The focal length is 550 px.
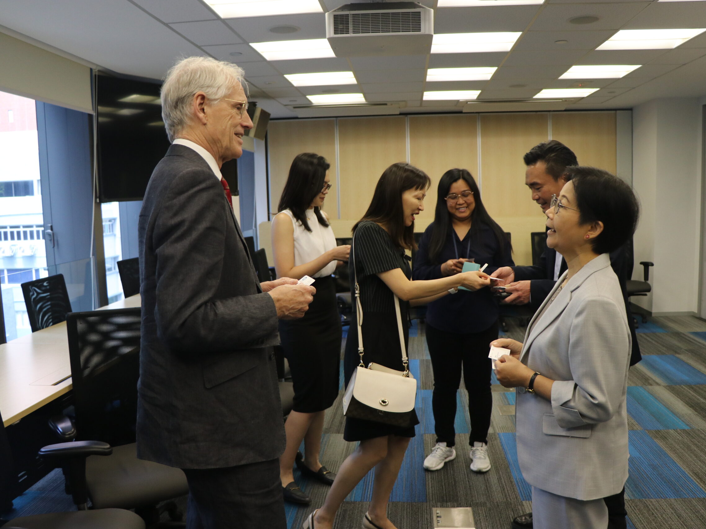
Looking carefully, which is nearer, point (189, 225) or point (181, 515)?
point (189, 225)

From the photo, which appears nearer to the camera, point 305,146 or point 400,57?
point 400,57

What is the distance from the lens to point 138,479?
1.95m

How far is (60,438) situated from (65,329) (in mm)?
1614

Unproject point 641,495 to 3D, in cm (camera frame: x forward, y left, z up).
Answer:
(269, -143, -114)

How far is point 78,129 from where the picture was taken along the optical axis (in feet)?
15.4

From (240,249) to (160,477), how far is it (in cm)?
113

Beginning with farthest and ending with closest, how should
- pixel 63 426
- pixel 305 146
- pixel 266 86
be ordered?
1. pixel 305 146
2. pixel 266 86
3. pixel 63 426

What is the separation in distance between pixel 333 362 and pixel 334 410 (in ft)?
4.83

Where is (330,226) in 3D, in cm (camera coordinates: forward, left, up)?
(285, 12, 20)

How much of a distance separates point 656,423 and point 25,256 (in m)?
4.67

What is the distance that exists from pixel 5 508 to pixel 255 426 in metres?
0.89

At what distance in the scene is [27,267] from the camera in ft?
13.8

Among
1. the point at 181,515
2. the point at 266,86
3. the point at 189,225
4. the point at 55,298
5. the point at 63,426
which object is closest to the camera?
the point at 189,225

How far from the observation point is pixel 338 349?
8.98 feet

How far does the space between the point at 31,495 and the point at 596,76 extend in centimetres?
562

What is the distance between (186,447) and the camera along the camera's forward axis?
1.20 meters

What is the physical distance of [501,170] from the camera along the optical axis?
25.3ft

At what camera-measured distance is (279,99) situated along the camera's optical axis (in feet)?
20.9

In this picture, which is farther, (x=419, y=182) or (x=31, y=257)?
(x=31, y=257)

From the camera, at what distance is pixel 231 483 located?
1255 millimetres

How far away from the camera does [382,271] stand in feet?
6.47

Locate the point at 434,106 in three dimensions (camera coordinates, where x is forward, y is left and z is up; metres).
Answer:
(7.21, -1.07, 2.07)
